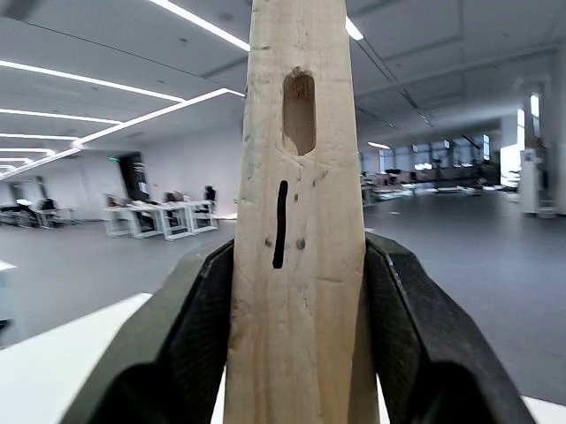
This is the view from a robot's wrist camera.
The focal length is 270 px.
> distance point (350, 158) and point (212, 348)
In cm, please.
About 6.8 cm apart.
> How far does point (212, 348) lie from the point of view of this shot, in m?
About 0.068 m from the camera.
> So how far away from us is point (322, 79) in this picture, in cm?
I'd say 9.5 cm.
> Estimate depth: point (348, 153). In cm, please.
8.7 cm or so.
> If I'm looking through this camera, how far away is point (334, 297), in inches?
Maybe 3.0 in.
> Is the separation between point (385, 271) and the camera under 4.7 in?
Yes
